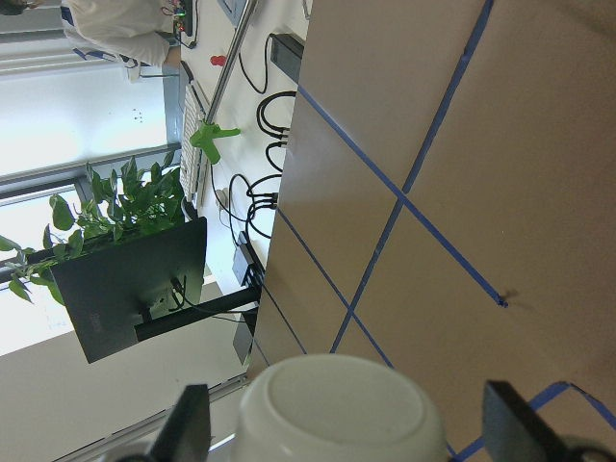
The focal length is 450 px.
<question>How far is the surface at (201, 400) from where the picture was taken?
A: 0.135 meters
B: 0.079 meters</question>
<answer>A</answer>
<question>Taking depth into account, what's the distance between the surface at (201, 400) and the surface at (478, 213)?
A: 0.354 meters
B: 1.583 meters
C: 0.168 meters
D: 0.749 meters</question>
<answer>A</answer>
<question>Tell me how far into the scene the surface at (478, 213) sits, measured from the camera.
A: 0.425 meters
B: 0.845 meters</question>
<answer>A</answer>
<question>Depth to the surface at (338, 80), please.
A: 0.339 meters
B: 0.548 meters</question>
<answer>B</answer>
<question>Give me the direct distance from the surface at (338, 80) to the surface at (352, 206).
A: 0.088 meters
B: 0.162 meters</question>
<answer>B</answer>
<question>Of the surface at (419, 377) and the surface at (355, 404), which is a longer way from the camera?
A: the surface at (355, 404)
B: the surface at (419, 377)</question>
<answer>B</answer>
